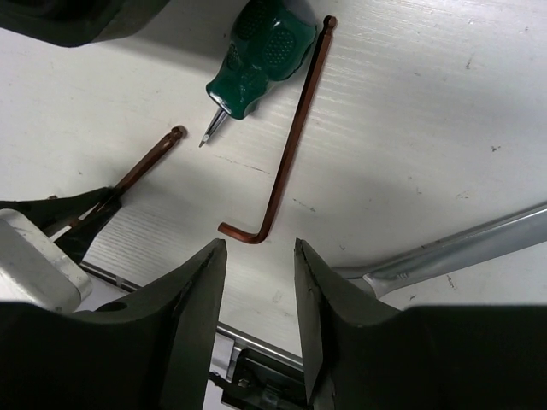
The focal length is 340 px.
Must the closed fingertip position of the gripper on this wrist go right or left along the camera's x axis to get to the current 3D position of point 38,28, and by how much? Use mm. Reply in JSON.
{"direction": "left", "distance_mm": 51}

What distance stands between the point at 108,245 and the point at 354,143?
0.23m

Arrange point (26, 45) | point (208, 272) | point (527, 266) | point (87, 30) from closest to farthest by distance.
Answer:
point (87, 30) → point (208, 272) → point (527, 266) → point (26, 45)

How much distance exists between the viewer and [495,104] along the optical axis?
148 mm

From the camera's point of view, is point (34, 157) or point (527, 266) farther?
point (34, 157)

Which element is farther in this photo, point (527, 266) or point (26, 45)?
point (26, 45)

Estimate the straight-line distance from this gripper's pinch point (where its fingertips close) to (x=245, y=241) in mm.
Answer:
84

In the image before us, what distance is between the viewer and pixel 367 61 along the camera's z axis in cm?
15.6

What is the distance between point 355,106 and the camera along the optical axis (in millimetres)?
168

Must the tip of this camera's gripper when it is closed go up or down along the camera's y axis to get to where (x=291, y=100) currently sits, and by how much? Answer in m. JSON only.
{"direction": "up", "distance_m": 0.075}

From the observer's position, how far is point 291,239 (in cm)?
22.3

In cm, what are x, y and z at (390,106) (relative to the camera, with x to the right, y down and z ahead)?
(5.7, -5.1, 16.3)

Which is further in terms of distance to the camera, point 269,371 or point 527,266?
point 269,371

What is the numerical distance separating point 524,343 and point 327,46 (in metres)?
0.15

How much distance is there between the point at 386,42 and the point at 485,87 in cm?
4.8

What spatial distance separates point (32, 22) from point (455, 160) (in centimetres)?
17.2

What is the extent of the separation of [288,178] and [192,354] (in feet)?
0.42

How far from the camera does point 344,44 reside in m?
0.16

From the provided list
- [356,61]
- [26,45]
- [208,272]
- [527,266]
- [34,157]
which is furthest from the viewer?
[34,157]

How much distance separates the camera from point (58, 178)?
0.888 feet

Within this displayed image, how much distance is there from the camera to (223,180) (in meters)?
0.22

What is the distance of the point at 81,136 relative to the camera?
0.785 ft

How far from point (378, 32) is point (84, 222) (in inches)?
7.88

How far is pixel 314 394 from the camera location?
84 millimetres

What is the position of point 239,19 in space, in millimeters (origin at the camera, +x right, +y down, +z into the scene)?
(-14, -81, 141)

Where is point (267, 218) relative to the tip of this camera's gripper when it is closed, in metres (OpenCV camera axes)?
(0.002, -0.011, 0.068)

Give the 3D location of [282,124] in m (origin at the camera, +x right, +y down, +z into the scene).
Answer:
(0.005, -0.048, 0.186)
